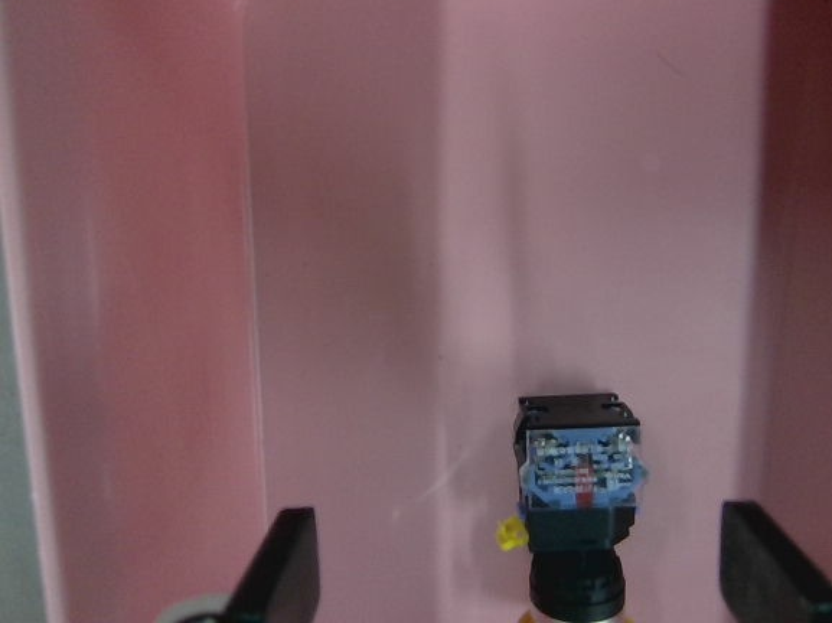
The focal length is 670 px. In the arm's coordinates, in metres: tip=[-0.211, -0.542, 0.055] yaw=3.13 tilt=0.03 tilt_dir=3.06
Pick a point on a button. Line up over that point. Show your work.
Button: pixel (577, 501)
Going straight down, the gripper lands at: (498, 441)
Offset right in the image ≈ 0.020 m
Offset up in the image ≈ -0.007 m
Image right, in the arm's axes = (cos(yaw), sin(yaw)) = (cos(3.13), sin(3.13)) = (-1.000, 0.012)
Image up, in the arm's axes = (-sin(yaw), cos(yaw)) = (-0.012, -1.000)
Move = offset right * image right + offset up * image up = 0.020 * (-1.000, 0.012) + (-0.007) * (-0.012, -1.000) = (-0.020, 0.007) m
New position = tip + move = (-0.211, -0.542) + (-0.020, 0.007) = (-0.231, -0.535) m
Distance to move = sqrt((-0.020)^2 + 0.007^2) = 0.021 m
Lined up to begin with (within 0.02 m)? 0.021 >= 0.02, so no
